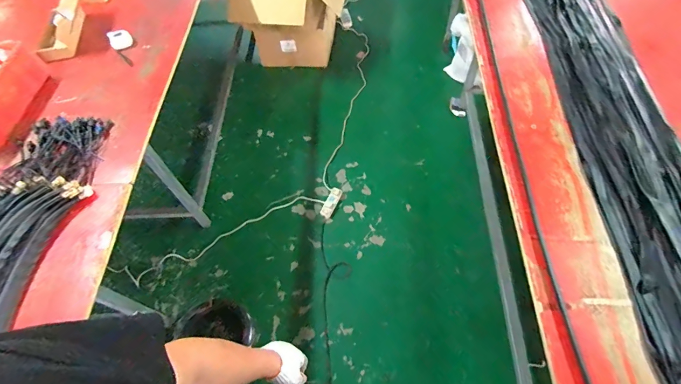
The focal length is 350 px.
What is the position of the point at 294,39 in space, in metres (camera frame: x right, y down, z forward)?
(-0.288, -0.952, 2.178)

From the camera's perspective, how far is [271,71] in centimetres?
226.2

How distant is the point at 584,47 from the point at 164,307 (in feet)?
6.437

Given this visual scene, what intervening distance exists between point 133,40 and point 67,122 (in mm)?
455

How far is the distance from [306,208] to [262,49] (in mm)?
1182

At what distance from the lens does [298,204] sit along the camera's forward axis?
5.931ft

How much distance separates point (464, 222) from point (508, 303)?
1.351 ft

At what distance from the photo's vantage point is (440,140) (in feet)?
6.788

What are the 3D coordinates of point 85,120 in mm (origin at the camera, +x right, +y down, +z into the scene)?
(-848, -239, 1157)

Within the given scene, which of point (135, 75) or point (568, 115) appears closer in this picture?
point (568, 115)

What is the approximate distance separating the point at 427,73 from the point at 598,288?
202.3 cm

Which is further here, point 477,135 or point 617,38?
point 477,135

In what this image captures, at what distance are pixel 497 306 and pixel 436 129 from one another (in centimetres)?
108.6

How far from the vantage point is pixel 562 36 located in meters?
1.273

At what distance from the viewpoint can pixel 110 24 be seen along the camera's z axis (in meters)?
1.444

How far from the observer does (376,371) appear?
138.8 cm

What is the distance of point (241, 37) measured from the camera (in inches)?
92.49

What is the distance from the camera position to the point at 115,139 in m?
1.158

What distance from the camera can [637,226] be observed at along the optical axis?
2.931 ft

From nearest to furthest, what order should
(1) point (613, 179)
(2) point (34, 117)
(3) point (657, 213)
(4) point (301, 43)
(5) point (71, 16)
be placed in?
(3) point (657, 213) → (1) point (613, 179) → (2) point (34, 117) → (5) point (71, 16) → (4) point (301, 43)

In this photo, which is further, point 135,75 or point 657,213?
point 135,75

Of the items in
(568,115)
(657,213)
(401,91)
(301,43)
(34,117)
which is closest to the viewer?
(657,213)

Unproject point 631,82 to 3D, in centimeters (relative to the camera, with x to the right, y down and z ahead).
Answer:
(93.2, -35.0, 111.6)
